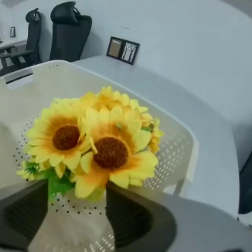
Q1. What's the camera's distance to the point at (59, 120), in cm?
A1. 10 centimetres

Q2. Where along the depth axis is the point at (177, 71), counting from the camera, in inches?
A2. 28 inches

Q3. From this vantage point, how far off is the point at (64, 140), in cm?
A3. 10 centimetres

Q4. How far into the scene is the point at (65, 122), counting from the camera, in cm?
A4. 10 centimetres

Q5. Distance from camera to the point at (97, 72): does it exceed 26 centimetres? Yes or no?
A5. Yes

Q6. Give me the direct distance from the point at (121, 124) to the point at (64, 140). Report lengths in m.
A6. 0.05 metres

